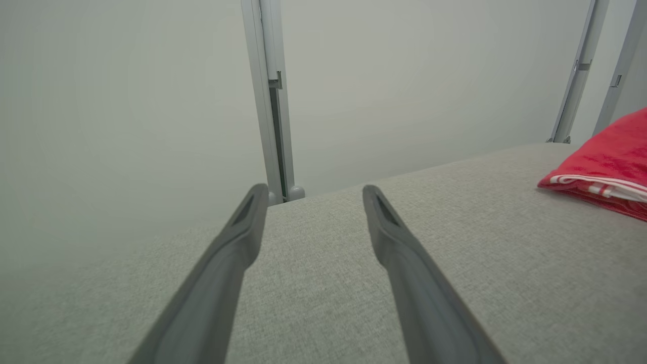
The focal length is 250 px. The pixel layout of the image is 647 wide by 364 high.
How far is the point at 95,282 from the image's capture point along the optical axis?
0.654 feet

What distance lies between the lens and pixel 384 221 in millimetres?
85

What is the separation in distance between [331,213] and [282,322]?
132 mm

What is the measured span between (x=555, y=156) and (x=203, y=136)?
0.618 meters

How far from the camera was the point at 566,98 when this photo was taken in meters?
0.806

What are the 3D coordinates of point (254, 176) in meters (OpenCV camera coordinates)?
(-0.150, 0.004, 0.550)

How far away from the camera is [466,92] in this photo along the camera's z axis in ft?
2.206

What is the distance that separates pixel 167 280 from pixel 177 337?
7.13 inches

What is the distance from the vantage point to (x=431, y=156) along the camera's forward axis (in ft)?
2.368

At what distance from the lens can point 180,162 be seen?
48.3 cm

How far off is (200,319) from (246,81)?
19.07 inches

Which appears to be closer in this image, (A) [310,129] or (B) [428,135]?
(A) [310,129]

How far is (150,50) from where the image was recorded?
0.400m

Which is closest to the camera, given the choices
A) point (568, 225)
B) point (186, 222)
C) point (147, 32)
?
point (568, 225)

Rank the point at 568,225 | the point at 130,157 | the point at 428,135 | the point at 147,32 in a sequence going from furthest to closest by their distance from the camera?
the point at 428,135, the point at 130,157, the point at 147,32, the point at 568,225

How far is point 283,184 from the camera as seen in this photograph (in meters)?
0.605

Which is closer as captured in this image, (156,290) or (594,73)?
(156,290)

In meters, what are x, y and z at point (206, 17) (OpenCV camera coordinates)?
(-0.196, -0.267, 0.412)

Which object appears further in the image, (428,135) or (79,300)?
(428,135)

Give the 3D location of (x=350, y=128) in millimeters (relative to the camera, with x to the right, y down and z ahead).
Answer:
(67, -111, 593)

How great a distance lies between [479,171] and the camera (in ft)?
1.133

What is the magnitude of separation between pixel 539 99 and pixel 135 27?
107.9 centimetres

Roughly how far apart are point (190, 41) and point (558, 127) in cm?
115.6
